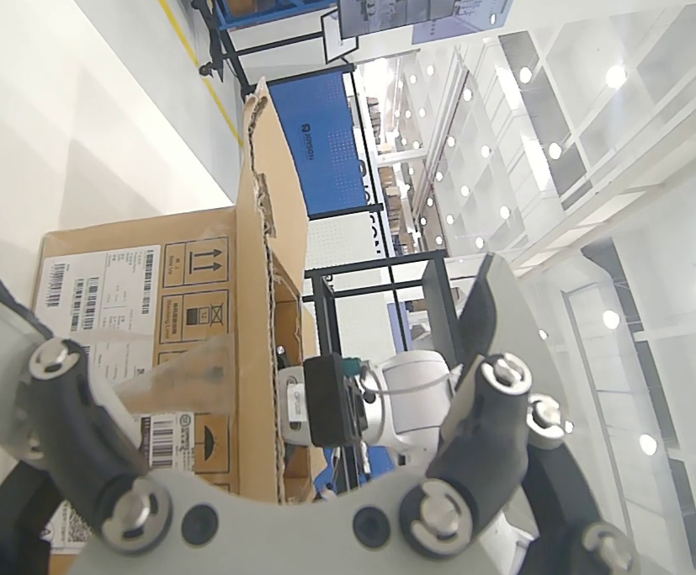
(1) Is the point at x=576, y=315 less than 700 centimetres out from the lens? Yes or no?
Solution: Yes.
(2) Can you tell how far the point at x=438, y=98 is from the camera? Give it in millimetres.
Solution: 5151 millimetres, roughly.
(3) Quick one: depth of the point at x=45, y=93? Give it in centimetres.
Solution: Close to 28.0 centimetres.
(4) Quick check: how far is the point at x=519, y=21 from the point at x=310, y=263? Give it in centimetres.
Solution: Just about 275.8 centimetres.
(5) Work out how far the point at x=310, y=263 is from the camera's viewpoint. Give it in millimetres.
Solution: It's about 3369 millimetres away.
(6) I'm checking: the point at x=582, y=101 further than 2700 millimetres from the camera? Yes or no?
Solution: Yes.
